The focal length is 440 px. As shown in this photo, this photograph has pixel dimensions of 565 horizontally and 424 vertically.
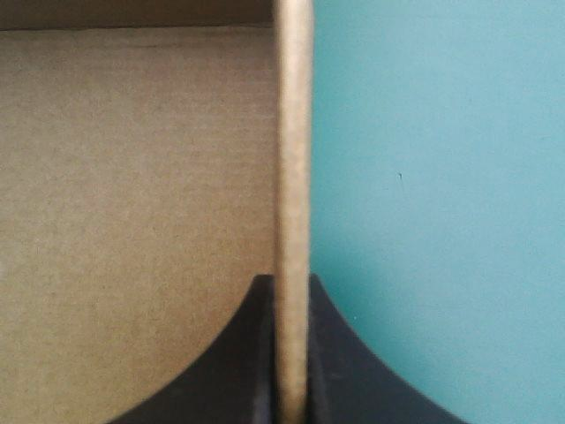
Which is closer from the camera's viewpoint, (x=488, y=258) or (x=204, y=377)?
(x=204, y=377)

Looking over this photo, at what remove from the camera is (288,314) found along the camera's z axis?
7.4cm

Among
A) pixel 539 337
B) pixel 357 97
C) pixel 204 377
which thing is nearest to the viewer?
pixel 204 377

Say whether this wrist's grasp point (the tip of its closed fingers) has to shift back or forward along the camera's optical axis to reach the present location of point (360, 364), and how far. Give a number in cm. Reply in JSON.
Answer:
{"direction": "back", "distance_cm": 4.5}

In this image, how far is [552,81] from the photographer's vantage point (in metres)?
0.36

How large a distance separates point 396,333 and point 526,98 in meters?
0.22

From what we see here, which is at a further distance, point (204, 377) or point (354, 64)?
point (354, 64)

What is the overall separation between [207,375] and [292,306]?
0.69 inches

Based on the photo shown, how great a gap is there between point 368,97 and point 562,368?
0.25m

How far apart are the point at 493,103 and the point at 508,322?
0.573 ft

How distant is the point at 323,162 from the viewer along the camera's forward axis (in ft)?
1.25

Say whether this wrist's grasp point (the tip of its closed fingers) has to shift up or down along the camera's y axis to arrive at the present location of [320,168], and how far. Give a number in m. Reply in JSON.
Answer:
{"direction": "up", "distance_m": 0.052}

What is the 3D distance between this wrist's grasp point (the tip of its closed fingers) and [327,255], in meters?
0.23

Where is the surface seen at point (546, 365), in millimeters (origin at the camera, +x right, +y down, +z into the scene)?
(177, 116, 294)

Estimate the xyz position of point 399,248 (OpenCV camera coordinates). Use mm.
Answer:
(92, 45, 342)

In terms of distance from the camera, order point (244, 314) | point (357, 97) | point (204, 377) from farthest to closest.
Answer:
point (357, 97)
point (244, 314)
point (204, 377)

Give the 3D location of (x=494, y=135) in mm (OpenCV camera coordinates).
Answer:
(172, -45, 355)

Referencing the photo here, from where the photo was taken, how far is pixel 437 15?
0.41 m

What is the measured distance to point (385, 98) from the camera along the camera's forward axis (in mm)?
389

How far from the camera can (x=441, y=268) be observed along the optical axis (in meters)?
0.33

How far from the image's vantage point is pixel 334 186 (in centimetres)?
37.1

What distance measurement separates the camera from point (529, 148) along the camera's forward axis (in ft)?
1.13

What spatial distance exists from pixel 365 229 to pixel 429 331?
0.09 m

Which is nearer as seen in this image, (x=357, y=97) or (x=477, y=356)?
(x=477, y=356)

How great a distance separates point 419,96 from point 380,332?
201 millimetres

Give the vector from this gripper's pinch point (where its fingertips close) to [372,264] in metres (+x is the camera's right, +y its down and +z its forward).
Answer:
(0.070, 0.025, 0.220)

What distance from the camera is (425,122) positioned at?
37.2 cm
